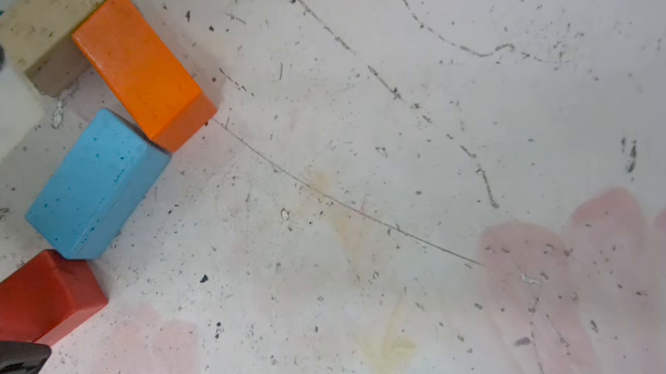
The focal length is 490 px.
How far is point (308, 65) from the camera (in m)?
0.23
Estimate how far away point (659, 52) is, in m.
0.21
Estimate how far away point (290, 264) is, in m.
0.22
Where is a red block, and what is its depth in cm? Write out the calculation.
Pixel: (50, 296)
Edge pixels: (2, 282), (48, 344)
Apparent size = √((48 − 2)² + (344 − 282)²) = 77 px
Real size ≈ 3.2 cm
Distance from the camera = focal length × real size ÷ apparent size = 490 × 3.2 ÷ 77 = 20.4 cm
